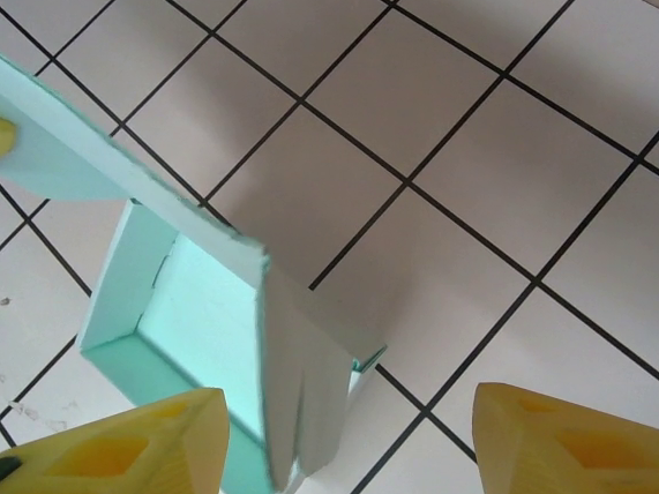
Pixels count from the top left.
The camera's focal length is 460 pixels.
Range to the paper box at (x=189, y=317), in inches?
11.4 inches

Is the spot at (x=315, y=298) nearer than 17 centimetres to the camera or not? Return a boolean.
False

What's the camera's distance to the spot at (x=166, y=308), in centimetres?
29.4 centimetres

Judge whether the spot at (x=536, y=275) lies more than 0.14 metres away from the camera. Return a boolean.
True

